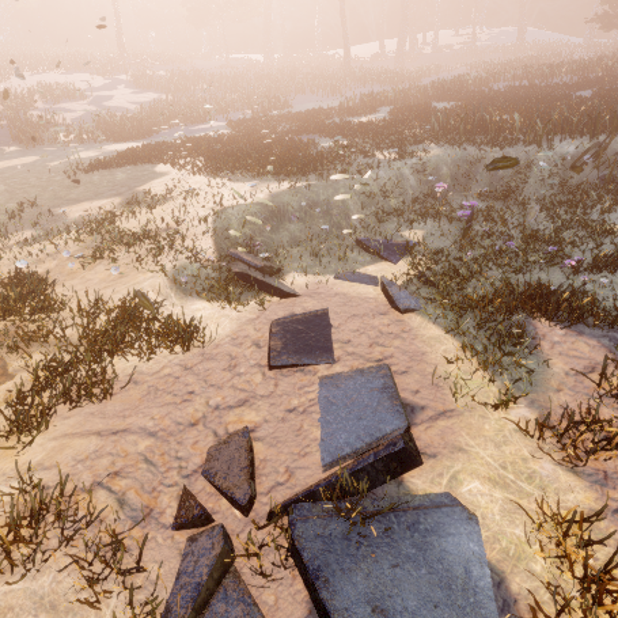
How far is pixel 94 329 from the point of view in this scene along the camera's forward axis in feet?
26.8

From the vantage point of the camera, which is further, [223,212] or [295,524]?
[223,212]

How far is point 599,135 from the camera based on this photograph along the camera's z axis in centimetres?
1302

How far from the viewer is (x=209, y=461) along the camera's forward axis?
5525 millimetres

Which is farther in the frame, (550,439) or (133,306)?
(133,306)

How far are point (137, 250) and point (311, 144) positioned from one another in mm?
10628

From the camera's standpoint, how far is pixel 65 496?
4791 mm

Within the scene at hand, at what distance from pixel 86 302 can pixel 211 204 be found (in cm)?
464

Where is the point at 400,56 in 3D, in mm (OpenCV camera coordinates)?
(11802, -33033, 54903)

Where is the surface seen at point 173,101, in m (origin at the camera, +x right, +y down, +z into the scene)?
(-12.02, -18.44, 37.10)

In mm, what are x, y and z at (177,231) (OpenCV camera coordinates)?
(-3222, -1918, 10439)

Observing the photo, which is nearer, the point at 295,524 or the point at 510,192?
the point at 295,524

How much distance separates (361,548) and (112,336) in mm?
5314

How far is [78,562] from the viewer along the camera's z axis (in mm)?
4304

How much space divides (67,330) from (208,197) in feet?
20.6

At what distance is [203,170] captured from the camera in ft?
53.6

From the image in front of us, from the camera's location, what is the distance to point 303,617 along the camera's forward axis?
13.0 feet

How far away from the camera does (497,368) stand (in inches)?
250

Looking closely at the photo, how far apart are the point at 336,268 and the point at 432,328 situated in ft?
10.2

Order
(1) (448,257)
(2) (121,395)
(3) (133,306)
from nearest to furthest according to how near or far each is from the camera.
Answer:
(2) (121,395), (3) (133,306), (1) (448,257)

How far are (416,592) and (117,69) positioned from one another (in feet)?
180

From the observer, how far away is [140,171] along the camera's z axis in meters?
17.4

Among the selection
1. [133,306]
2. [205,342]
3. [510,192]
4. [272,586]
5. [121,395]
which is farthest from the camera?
[510,192]
